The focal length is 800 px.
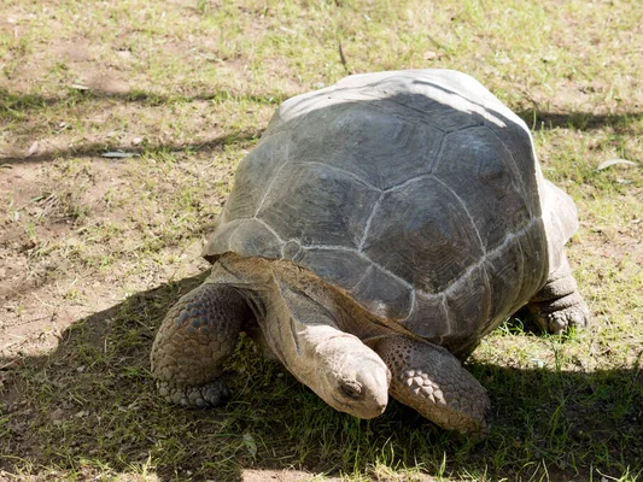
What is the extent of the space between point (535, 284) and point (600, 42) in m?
3.72

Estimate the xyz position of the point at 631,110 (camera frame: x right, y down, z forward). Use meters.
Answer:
(2.37, -1.00, 6.17)

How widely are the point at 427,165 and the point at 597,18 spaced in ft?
14.4

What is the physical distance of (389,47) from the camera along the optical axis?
6.69 meters

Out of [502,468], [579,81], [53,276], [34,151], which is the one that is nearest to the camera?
[502,468]

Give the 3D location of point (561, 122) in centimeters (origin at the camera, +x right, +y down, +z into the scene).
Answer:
(180, -89, 604)

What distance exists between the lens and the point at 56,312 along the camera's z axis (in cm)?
438

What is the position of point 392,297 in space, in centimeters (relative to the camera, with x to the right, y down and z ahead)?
(30, 23, 335)

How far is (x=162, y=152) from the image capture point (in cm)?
550

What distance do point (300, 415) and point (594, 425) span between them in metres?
1.39

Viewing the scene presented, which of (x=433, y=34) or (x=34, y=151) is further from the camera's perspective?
(x=433, y=34)

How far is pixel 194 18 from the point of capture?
6846mm

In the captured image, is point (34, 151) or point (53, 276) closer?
point (53, 276)

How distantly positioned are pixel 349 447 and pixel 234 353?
0.89m

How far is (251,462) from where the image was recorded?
354 cm

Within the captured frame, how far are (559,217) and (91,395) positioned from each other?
2603mm

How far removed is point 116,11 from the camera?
22.2 ft

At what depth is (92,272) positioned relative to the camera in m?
4.65

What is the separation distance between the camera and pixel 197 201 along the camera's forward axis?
17.0 feet

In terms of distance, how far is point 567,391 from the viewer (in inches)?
158

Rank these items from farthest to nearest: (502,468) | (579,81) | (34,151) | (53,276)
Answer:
(579,81), (34,151), (53,276), (502,468)

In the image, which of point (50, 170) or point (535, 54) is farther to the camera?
point (535, 54)

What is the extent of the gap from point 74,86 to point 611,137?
3.98 m
